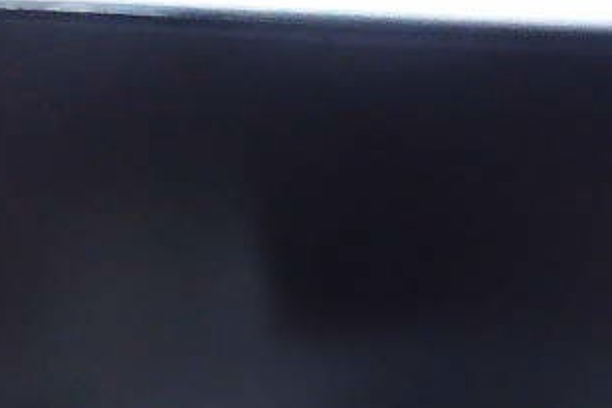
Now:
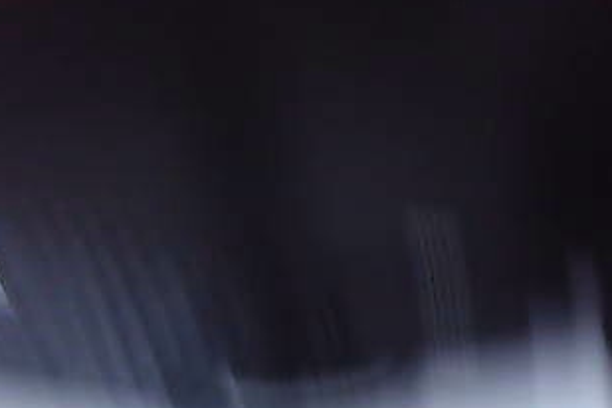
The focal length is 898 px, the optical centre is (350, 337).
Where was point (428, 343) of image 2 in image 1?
out of view
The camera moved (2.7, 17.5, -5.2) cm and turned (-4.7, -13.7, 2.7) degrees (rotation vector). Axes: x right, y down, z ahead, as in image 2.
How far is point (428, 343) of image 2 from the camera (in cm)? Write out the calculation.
Same point in image 1: out of view, so can't triangulate
Depth ≈ 39.6 cm
